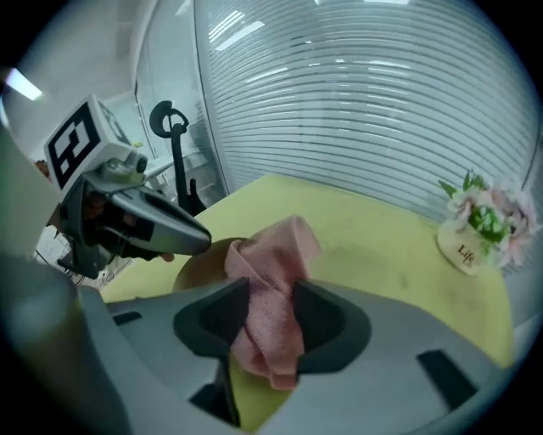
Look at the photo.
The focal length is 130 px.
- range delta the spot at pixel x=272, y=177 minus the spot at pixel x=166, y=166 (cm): -34.6
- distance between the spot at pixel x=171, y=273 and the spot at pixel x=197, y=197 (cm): 58.3
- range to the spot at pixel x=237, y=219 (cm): 27.7
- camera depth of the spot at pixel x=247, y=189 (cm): 37.6
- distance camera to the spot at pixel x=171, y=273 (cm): 18.6
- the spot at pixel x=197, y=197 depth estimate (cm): 67.4
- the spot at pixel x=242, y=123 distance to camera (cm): 42.0
